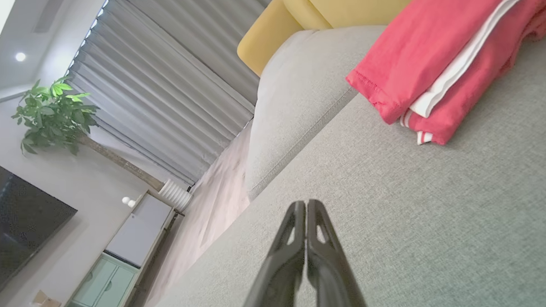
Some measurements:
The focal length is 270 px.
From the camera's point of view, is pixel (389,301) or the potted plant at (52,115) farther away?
The potted plant at (52,115) is farther.

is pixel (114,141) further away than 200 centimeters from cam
Yep

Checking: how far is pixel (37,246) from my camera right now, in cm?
Somewhere near 221.0 centimeters.

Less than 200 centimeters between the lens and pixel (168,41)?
Nope

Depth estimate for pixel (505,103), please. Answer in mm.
Around 176 millimeters.

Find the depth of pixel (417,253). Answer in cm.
About 15.6 centimeters from the camera.

